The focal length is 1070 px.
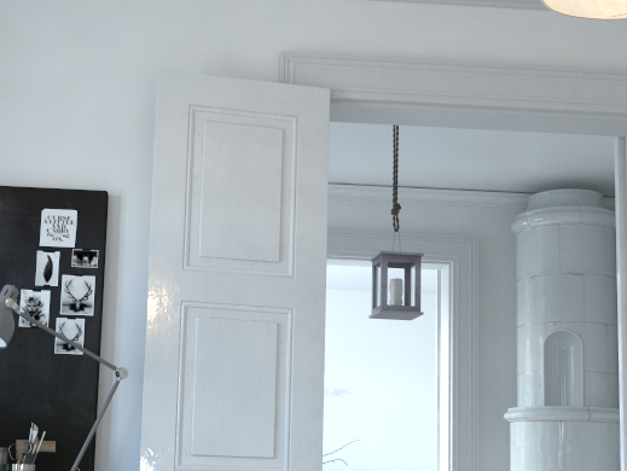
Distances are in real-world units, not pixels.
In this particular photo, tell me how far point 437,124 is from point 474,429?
3147 millimetres

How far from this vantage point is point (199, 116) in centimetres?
400

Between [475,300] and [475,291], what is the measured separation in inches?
2.3

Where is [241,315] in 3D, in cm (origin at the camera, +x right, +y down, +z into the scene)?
(-26, 29, 389)

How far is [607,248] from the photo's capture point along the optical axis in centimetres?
694

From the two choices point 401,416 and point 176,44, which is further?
point 401,416

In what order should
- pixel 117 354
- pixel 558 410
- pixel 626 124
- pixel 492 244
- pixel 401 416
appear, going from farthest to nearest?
1. pixel 401 416
2. pixel 492 244
3. pixel 558 410
4. pixel 626 124
5. pixel 117 354

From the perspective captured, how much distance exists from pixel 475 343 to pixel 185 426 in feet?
12.3

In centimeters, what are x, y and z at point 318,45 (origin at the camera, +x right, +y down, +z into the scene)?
(1, -74, 428)

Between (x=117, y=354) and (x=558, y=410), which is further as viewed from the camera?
(x=558, y=410)

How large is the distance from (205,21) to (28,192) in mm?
976

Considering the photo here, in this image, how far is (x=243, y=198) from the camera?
13.0 feet

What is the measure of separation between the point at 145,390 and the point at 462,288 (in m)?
3.87

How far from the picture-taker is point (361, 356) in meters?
11.2

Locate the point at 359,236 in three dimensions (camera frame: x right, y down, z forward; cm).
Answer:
(30, 1, 723)

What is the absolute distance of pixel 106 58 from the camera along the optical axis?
415 cm

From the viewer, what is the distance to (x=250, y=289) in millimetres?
3912

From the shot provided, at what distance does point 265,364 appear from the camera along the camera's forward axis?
387 centimetres

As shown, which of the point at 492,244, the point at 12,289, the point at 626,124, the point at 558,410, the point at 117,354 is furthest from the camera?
the point at 492,244

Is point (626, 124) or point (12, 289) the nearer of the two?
point (12, 289)

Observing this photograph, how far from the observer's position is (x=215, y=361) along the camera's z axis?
382 cm

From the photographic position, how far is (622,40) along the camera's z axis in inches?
175

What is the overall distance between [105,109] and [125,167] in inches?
9.5
